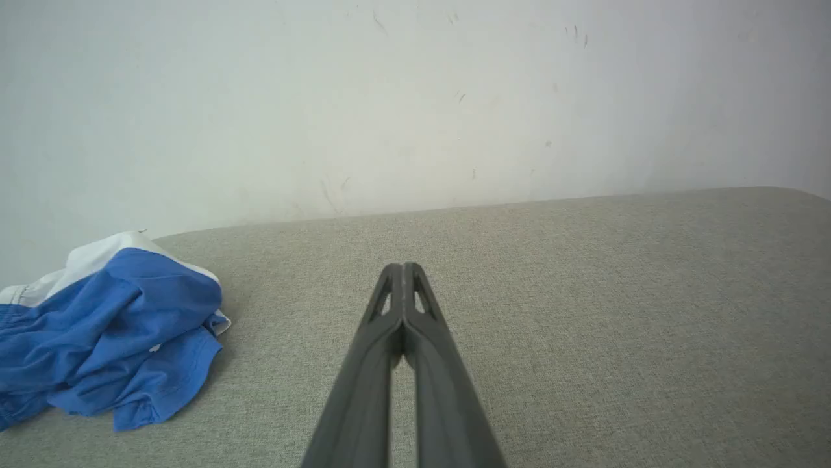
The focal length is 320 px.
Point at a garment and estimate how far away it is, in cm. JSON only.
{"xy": [111, 327], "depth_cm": 21.9}
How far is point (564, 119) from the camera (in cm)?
53.3
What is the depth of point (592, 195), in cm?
62.3
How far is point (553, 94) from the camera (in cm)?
50.5
